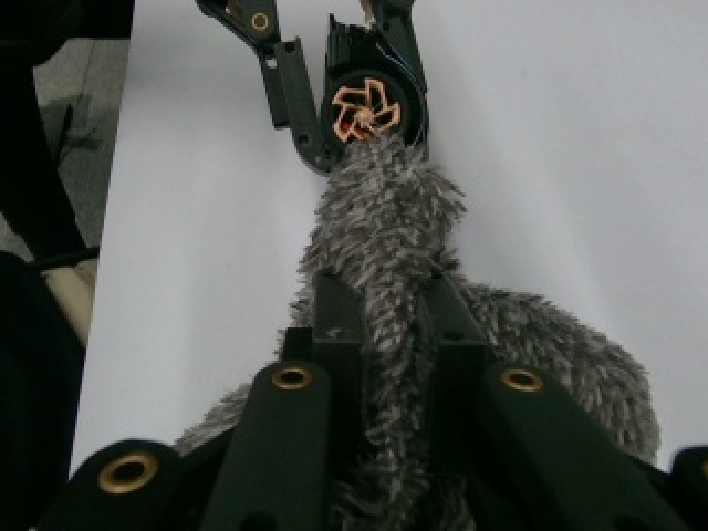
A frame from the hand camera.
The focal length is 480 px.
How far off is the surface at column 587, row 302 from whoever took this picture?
Approx. 22.0 centimeters.
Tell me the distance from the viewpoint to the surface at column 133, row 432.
Approx. 19.3 centimeters.
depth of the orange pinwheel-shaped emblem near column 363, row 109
Approx. 14.8 centimeters.
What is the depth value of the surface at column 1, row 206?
Approx. 46.1 centimeters.
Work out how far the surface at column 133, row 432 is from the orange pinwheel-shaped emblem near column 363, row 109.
Approx. 15.6 centimeters.
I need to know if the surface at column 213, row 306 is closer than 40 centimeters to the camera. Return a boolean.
True
